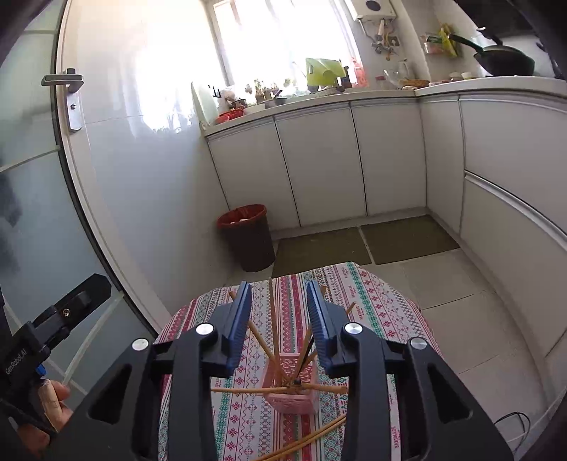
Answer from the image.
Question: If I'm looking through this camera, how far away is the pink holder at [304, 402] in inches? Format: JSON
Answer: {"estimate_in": 9.2}

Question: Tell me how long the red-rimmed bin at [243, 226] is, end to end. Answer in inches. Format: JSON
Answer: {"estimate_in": 14.6}

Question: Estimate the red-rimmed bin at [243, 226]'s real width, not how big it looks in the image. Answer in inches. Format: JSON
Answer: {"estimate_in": 8.8}

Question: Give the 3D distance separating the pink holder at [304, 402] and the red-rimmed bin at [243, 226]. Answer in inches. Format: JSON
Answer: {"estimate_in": 34.0}

